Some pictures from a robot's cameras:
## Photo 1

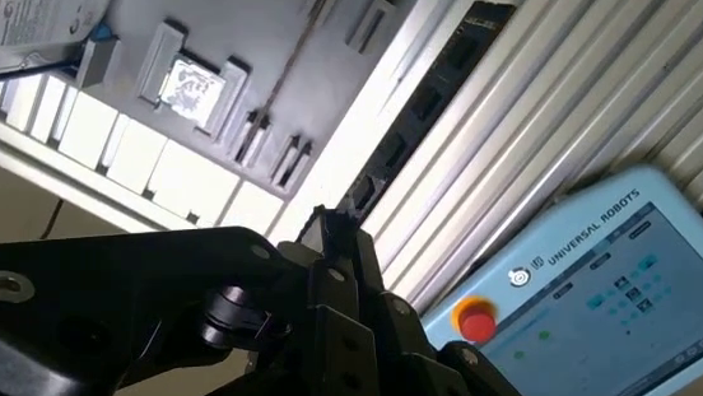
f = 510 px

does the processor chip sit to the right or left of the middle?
left
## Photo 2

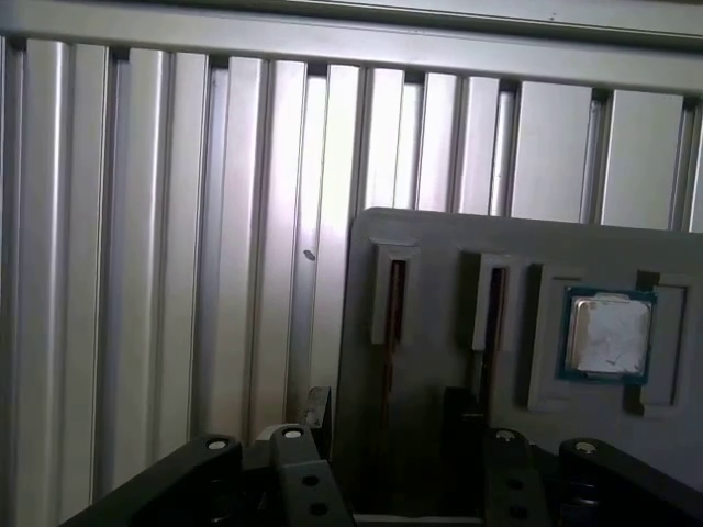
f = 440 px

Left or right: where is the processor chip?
right
